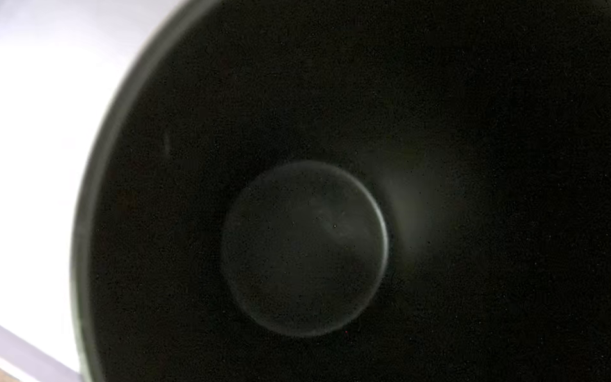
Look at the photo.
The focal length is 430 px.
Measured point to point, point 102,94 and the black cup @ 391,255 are 11 cm apart.
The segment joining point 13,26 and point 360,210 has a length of 14 cm.
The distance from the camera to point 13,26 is 15 cm.
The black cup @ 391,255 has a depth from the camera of 14 cm.
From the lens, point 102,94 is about 15 cm away.
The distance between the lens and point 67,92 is 15 cm.
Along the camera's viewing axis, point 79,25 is 16 cm out.
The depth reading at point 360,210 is 14 cm.
